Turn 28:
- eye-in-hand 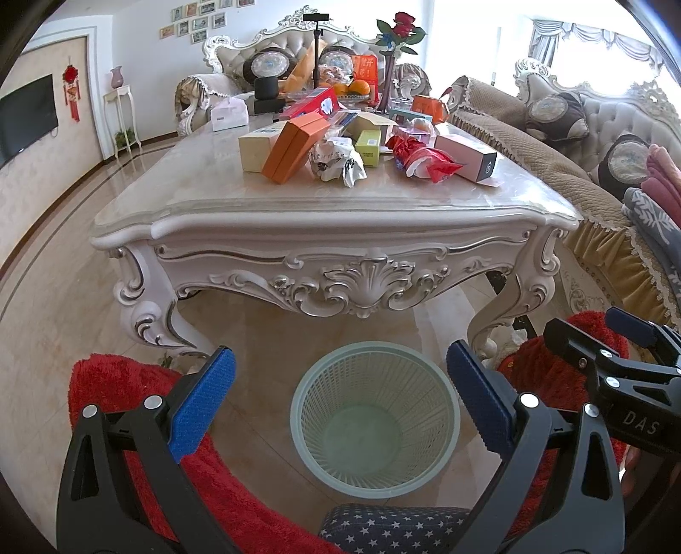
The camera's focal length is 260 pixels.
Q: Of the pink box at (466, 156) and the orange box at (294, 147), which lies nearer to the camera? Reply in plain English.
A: The orange box.
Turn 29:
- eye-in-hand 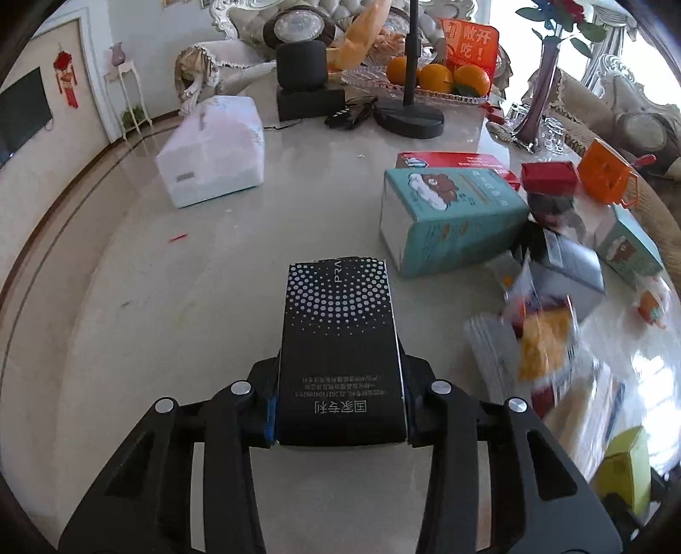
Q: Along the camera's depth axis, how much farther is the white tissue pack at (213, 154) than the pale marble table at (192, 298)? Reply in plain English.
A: About 3.4cm.
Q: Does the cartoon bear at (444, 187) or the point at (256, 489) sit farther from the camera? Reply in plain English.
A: I think the cartoon bear at (444, 187).
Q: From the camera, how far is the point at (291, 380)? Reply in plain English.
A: Roughly 7.8cm.
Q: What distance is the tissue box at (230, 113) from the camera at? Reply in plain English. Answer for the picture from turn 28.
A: About 50.2cm.
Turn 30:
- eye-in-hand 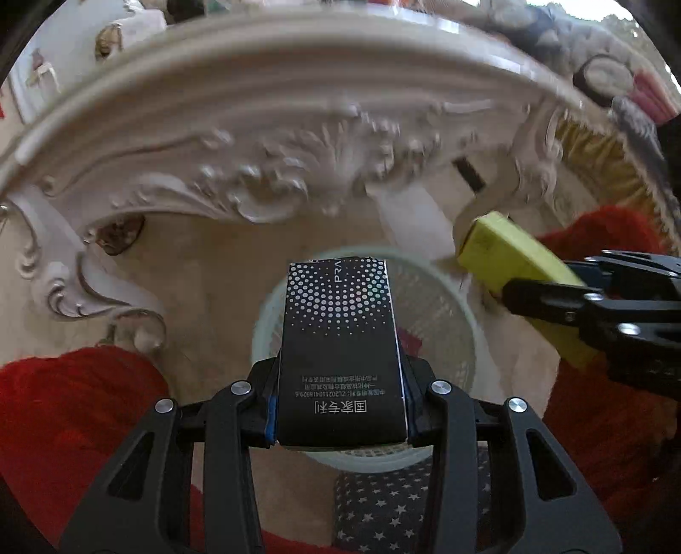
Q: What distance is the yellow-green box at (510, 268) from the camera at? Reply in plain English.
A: About 10.7cm.
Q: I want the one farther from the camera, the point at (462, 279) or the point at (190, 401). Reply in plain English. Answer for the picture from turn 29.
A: The point at (462, 279) is more distant.
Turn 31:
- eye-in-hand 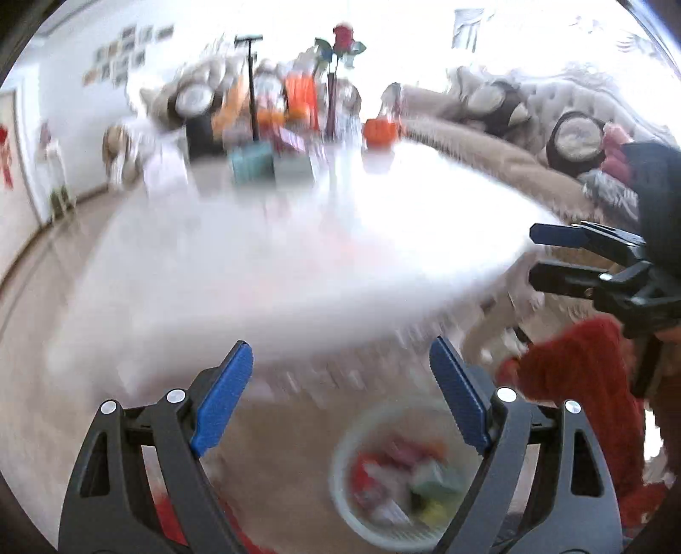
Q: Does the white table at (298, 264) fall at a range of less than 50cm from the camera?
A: yes
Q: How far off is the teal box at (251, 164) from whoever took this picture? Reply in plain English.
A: It's roughly 40.3cm from the lens.
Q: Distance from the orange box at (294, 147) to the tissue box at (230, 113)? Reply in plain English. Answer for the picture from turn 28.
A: Straight line: 43.5cm.
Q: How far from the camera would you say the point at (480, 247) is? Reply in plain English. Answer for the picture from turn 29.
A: I'd estimate 14.1cm.
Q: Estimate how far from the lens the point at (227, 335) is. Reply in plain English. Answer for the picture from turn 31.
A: About 17.8cm.
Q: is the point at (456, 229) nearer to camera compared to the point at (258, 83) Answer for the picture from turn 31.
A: yes
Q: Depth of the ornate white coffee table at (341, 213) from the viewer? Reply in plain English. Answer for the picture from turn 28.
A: It's about 25.1cm away.
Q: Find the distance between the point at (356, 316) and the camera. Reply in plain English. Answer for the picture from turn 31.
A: 19.9cm, roughly.
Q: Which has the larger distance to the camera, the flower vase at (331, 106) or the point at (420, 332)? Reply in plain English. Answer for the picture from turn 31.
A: The flower vase at (331, 106), by depth.
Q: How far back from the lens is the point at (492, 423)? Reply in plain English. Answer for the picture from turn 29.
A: It's about 6.2cm away.
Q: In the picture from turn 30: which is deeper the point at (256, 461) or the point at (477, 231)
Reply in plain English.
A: Probably the point at (256, 461).
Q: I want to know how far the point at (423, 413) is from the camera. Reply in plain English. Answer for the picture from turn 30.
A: 6.9cm, roughly.
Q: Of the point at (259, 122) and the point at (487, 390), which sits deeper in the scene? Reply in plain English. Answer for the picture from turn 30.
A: The point at (487, 390) is more distant.
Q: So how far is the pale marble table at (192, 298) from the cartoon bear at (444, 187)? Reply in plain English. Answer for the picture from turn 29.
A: That's roughly 16.5cm.
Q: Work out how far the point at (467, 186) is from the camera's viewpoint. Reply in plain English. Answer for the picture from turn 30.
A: It's roughly 76.9cm from the lens.
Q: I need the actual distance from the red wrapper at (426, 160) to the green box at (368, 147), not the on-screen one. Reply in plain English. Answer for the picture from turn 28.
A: 7.3cm or so.
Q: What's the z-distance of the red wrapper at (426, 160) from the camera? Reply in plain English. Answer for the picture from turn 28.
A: Around 27.0cm.
